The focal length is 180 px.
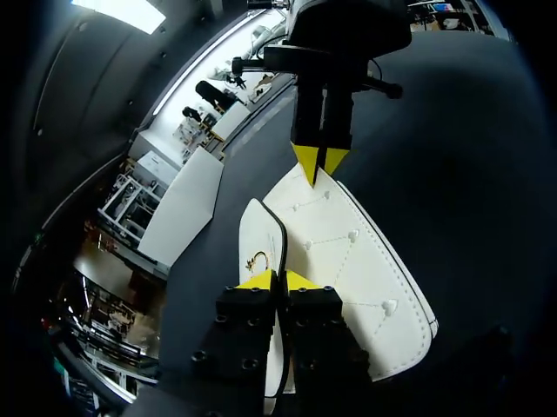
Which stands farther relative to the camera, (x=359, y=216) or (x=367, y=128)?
(x=367, y=128)

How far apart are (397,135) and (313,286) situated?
211mm

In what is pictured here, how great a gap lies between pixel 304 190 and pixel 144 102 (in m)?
6.114

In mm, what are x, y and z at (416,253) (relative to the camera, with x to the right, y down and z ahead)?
(109, 36, 112)

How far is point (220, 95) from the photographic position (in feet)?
12.825

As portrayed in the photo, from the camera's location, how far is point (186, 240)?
51.6cm

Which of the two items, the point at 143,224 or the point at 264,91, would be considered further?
the point at 143,224

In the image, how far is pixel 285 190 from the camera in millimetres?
201

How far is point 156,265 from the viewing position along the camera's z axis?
2.740m

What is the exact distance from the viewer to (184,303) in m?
0.345

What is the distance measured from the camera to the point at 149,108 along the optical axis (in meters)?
3.922

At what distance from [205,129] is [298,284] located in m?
5.625

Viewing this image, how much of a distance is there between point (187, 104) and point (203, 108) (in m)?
0.540

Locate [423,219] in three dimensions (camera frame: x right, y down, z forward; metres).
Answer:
(0.123, 0.010, 0.120)

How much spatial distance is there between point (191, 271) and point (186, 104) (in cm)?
570.3

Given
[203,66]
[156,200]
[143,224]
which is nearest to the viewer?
[143,224]

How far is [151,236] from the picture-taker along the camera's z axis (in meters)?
0.489

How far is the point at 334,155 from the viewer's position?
0.156 m

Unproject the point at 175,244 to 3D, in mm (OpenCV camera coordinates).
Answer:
(-330, 120, 519)

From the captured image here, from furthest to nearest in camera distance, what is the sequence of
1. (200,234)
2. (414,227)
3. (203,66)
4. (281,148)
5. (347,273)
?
(203,66) → (200,234) → (281,148) → (414,227) → (347,273)

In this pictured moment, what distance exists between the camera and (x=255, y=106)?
1.464 metres

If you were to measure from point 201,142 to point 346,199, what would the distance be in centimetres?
562.0

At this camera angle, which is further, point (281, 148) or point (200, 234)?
point (200, 234)
